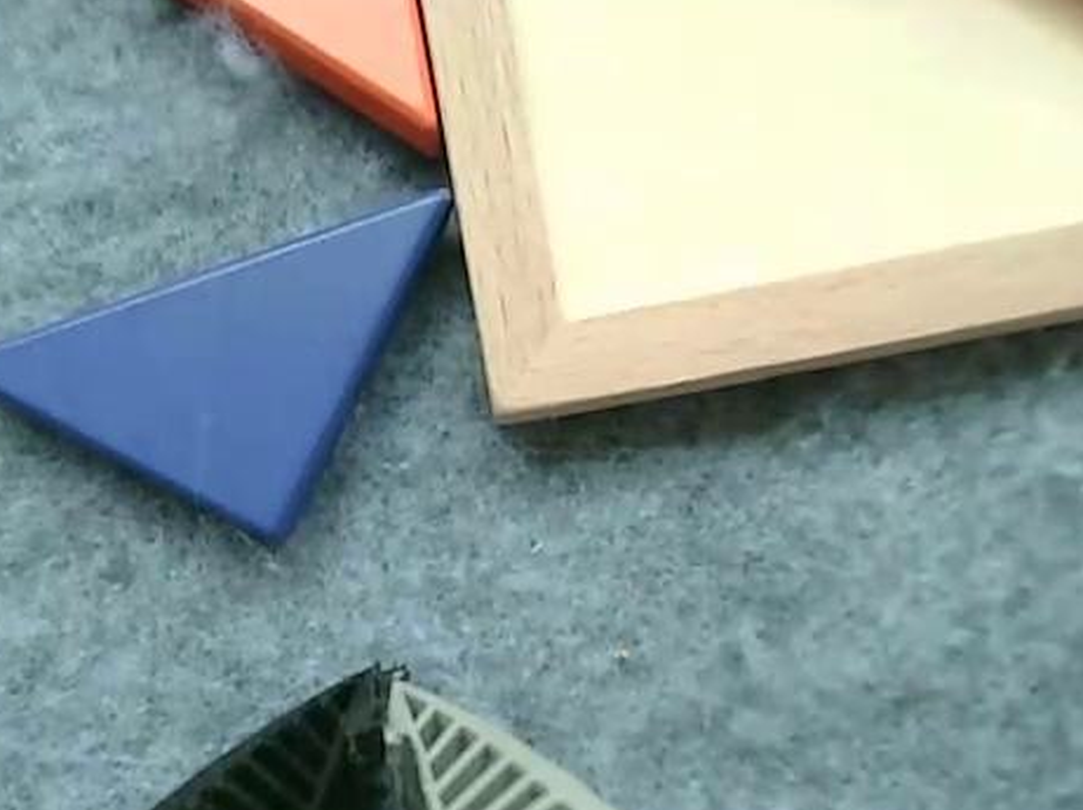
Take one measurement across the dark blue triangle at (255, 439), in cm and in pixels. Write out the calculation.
Actual span ≈ 3.3 cm
Opposite edges: (198, 276), (288, 533)
Span in the image = sqrt((288 - 198)^2 + (533 - 276)^2) = 272 px
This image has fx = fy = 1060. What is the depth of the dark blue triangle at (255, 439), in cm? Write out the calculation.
Depth = focal length * actual span / span in the image = 1060 * 3.3 / 272 = 12.9 cm
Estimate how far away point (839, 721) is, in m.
0.129
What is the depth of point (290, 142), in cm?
13.9
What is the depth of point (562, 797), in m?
0.102
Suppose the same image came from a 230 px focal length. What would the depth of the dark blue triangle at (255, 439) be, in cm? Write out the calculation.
Depth = focal length * actual span / span in the image = 230 * 3.3 / 272 = 2.8 cm
